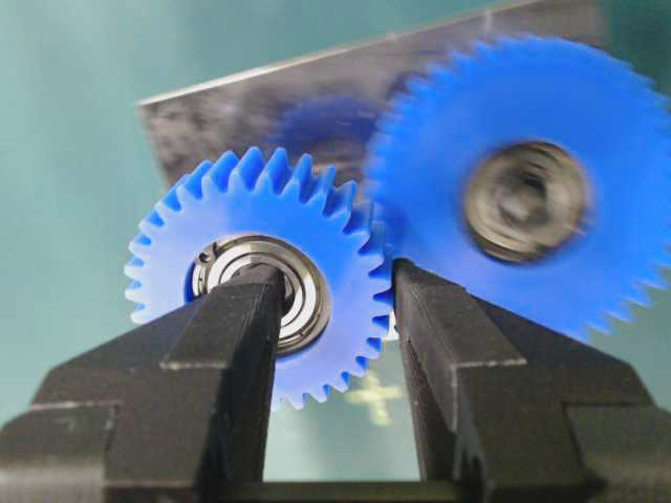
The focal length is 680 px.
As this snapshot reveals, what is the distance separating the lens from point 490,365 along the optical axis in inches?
3.72

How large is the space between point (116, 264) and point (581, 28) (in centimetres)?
18.5

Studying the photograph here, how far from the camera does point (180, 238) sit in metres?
0.17

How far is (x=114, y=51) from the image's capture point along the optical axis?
23.9 centimetres

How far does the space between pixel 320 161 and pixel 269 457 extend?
0.446 ft

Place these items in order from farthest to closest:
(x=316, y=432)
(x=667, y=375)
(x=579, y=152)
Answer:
(x=316, y=432), (x=667, y=375), (x=579, y=152)

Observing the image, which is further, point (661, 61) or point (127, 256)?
point (127, 256)

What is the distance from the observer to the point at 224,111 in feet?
0.73

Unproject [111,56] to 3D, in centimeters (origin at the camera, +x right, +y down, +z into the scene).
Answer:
(-7.7, -7.2, 23.9)

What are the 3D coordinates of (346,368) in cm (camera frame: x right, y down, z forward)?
(0.4, 2.8, 17.9)

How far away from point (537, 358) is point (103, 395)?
0.194ft

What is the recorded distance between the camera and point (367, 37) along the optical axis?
0.22m

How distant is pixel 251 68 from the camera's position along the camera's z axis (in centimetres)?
23.2

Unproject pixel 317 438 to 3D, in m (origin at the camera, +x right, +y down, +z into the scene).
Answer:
(-0.006, 0.073, 0.282)

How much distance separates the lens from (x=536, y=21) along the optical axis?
0.642 feet

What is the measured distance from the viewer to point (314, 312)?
6.96 inches

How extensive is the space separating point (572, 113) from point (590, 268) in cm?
4.1

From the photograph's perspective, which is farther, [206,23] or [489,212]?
[206,23]

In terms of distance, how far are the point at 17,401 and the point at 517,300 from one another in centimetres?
22.9

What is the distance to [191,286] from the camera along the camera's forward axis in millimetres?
178

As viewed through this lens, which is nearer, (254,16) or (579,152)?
(579,152)

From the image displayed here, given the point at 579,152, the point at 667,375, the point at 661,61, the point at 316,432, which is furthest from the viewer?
the point at 316,432

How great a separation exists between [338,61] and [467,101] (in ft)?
0.18
